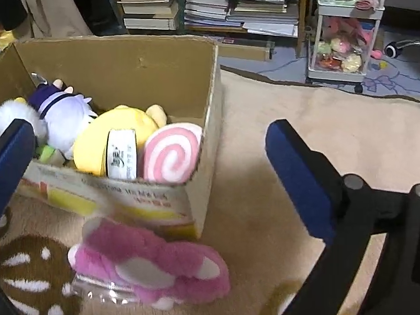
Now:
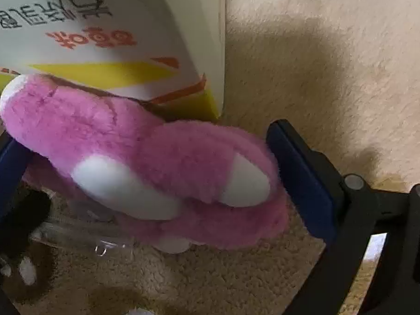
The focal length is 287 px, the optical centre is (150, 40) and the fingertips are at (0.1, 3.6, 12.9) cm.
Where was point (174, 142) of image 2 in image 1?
[175, 251]
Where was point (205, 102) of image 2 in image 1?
[193, 230]
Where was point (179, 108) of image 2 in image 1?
[176, 234]
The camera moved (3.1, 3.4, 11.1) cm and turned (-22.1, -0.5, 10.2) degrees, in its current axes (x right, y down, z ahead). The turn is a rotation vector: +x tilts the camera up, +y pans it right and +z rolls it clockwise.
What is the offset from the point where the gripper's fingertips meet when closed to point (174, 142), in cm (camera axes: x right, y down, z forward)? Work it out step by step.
Same point in image 1: (175, 251)
Lens distortion: too large to triangulate
Depth ≈ 8.5 cm
Right of the camera = (x - centre x) * depth / focal length = (174 - 150) * 8.5 / 287 = 0.7 cm
Down from the camera = (y - centre y) * depth / focal length = (142 - 40) * 8.5 / 287 = 3.0 cm
From the fingertips = (right, down, depth) - fingertips = (0.7, 3.0, 8.5) - (0.1, 3.6, 12.9) = (0.6, -0.6, -4.4) cm
Would closing now pinch that exact spot? maybe
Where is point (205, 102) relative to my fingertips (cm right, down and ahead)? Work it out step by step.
Same point in image 1: (193, 230)
Lens distortion: too large to triangulate
Depth ≈ 11.2 cm
Right of the camera = (x - centre x) * depth / focal length = (205 - 150) * 11.2 / 287 = 2.1 cm
Down from the camera = (y - centre y) * depth / focal length = (102 - 40) * 11.2 / 287 = 2.4 cm
From the fingertips = (right, down, depth) - fingertips = (2.1, 2.4, 11.2) - (0.1, 3.6, 12.9) = (2.0, -1.2, -1.7) cm
Would closing now pinch that exact spot? maybe
